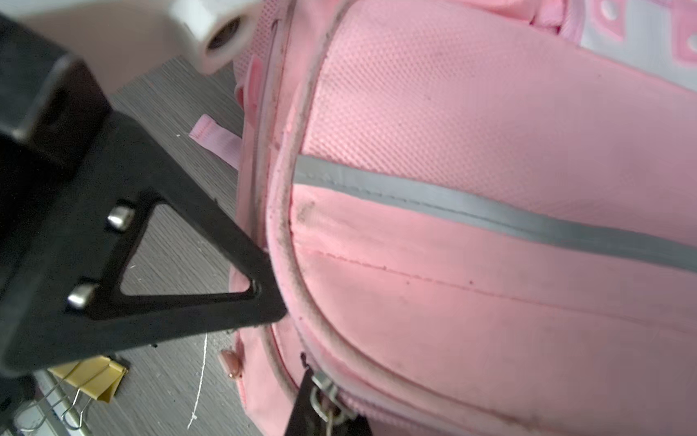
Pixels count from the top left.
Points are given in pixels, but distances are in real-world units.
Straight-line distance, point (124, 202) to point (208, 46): 55 millimeters.
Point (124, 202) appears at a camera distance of 70 millimeters.
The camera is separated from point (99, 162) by 64 millimeters.
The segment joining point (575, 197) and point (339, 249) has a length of 75 millimeters.
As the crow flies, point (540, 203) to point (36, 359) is 139 millimeters.
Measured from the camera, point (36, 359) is 60 millimeters away.
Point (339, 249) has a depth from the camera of 75 millimeters.
